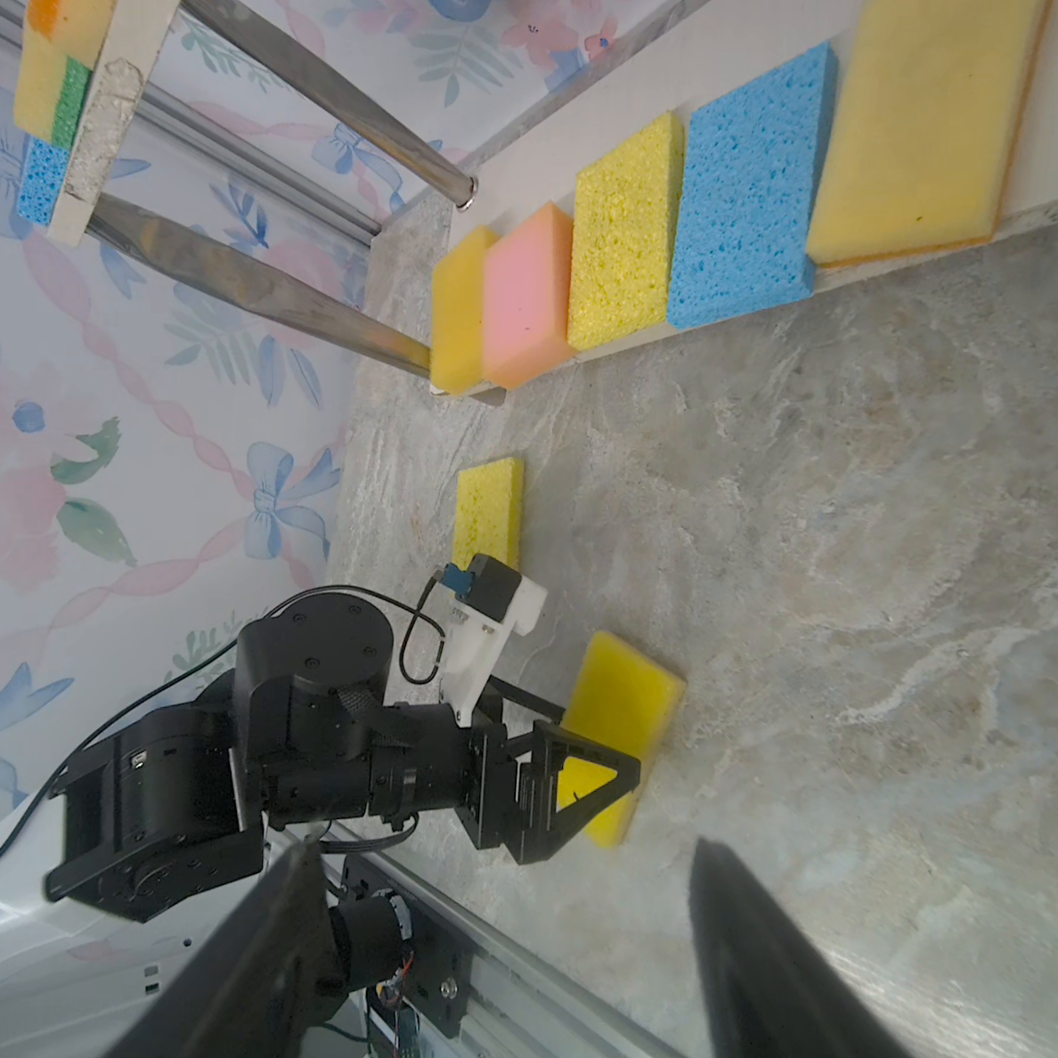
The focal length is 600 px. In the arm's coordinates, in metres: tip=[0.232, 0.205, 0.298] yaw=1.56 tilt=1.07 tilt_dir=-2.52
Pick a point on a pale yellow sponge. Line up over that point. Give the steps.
Pale yellow sponge: pixel (630, 187)
Going straight down, the gripper lands at: (946, 788)
Gap right in the image ≈ -0.083 m
Gap up in the image ≈ 0.334 m
Image right, in the arm's axes = (cos(yaw), sin(yaw)) = (cos(1.56), sin(1.56)) = (0.011, 1.000)
Image up, in the arm's axes = (-sin(yaw), cos(yaw)) = (-1.000, 0.011)
Move = gap right × image right + gap up × image up = -0.083 × (0.011, 1.000) + 0.334 × (-1.000, 0.011) = (-0.335, -0.079) m
Target = tip + move = (0.232, 0.205) + (-0.335, -0.079) = (-0.103, 0.126) m
Distance to move = √((-0.335)² + (-0.079)²) = 0.344 m
Already lined up (within 0.02 m)? 0.344 ≥ 0.02, so no
